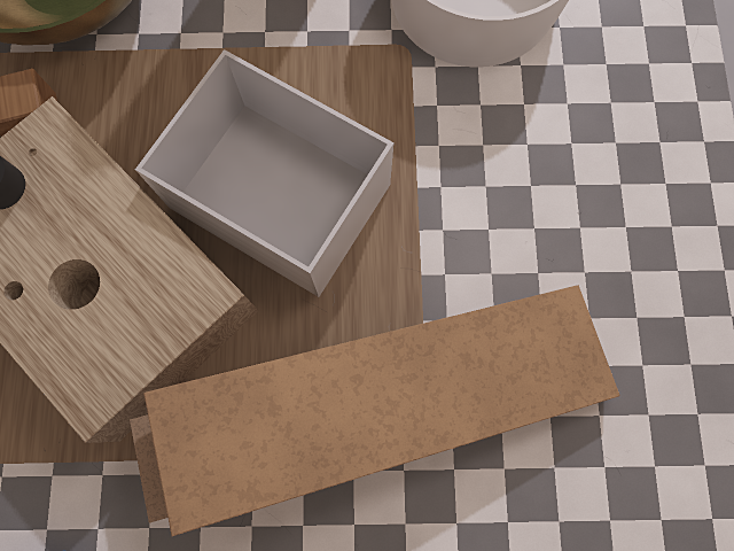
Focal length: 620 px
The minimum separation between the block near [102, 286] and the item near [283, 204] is 0.2 in.
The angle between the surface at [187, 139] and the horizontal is 90°.
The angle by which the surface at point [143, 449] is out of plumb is 90°.
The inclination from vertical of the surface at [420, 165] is 88°.
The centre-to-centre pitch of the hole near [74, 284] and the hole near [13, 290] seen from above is 1.3 in.
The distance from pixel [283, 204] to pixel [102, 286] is 4.8 in.
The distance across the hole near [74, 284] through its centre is 1.1 in.
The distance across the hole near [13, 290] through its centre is 0.4 in.
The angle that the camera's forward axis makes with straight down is 14°.
